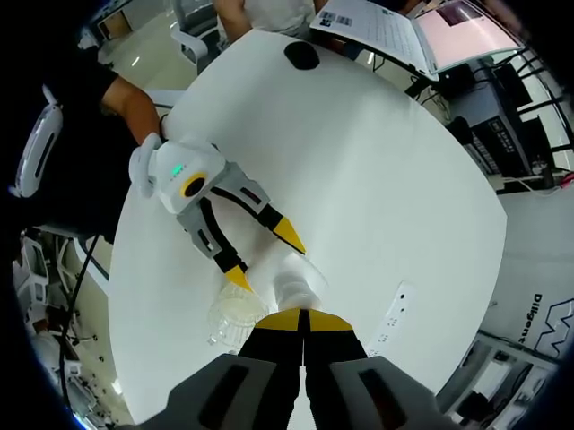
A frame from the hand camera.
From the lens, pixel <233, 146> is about 286 mm away.
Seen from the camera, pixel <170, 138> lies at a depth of 266 mm.
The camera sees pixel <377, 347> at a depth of 318 mm.
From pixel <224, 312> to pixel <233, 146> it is 282 mm.
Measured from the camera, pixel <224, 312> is 275 mm away.
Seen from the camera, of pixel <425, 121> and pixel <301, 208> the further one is pixel <425, 121>.
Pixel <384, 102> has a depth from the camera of 340 mm.
